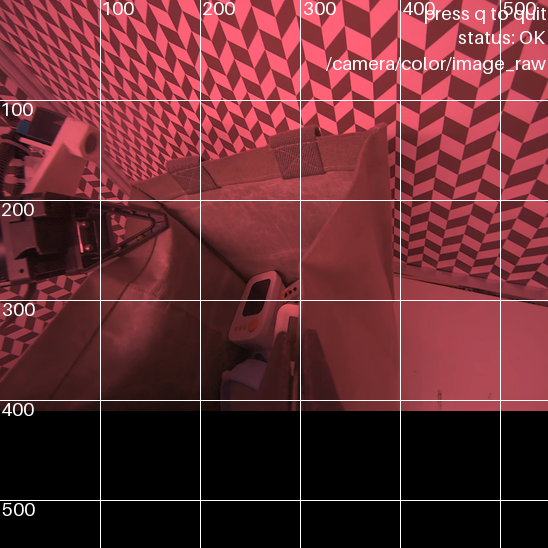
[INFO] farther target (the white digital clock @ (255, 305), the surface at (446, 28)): the white digital clock @ (255, 305)
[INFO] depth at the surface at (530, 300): 0.337 m
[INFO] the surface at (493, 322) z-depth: 0.336 m
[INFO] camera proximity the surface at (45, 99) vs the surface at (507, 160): the surface at (507, 160)
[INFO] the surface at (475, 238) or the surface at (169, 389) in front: the surface at (169, 389)
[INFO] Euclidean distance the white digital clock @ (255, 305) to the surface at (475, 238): 0.329 m
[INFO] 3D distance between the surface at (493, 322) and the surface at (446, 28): 0.382 m
